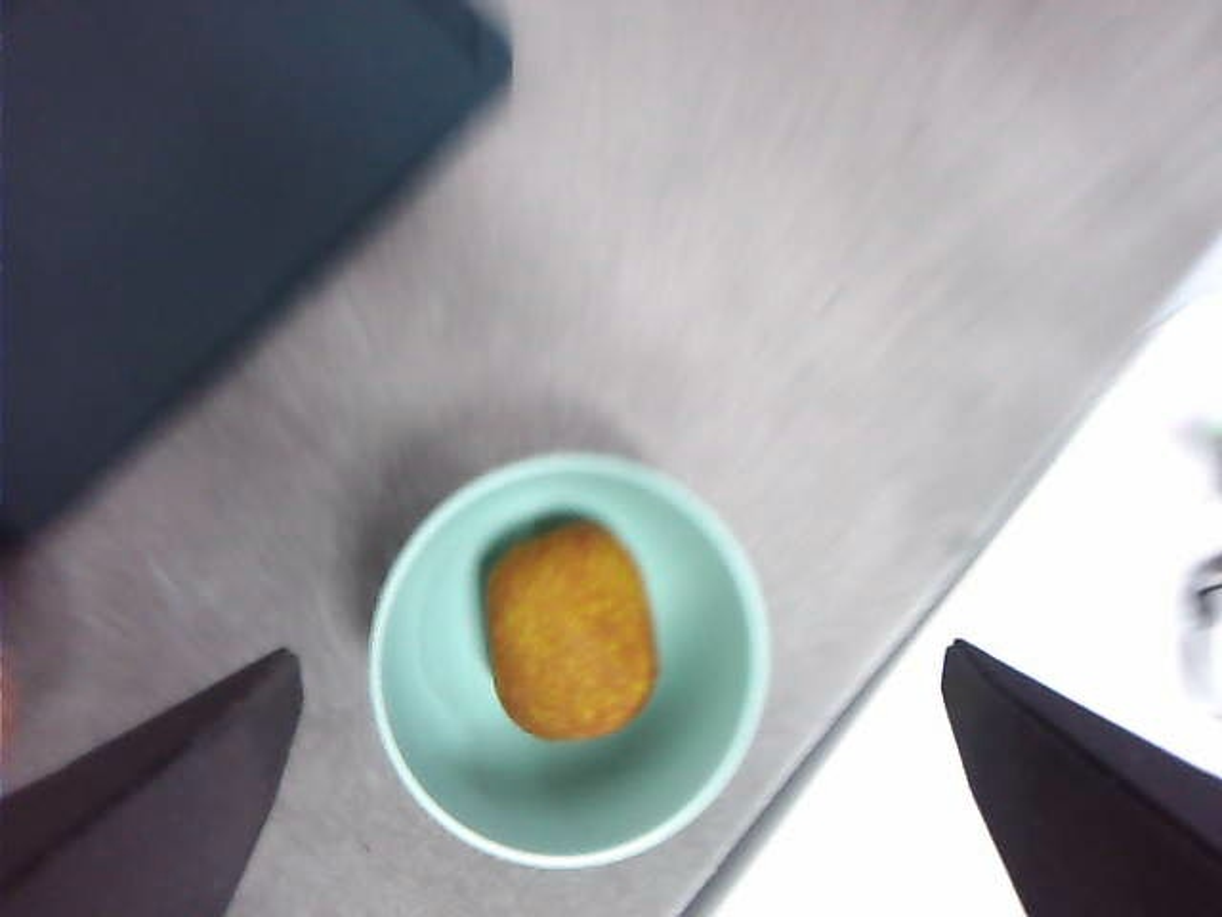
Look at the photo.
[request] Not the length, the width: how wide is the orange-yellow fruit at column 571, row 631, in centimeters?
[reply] Just about 5.5 cm.
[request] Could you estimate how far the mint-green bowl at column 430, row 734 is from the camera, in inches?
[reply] 11.1 in from the camera.
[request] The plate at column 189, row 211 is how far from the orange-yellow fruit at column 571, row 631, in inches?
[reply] approx 8.3 in
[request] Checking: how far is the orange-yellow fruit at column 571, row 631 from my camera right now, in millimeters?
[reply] It's 282 mm away.
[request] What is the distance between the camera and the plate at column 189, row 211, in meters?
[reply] That's 0.322 m.
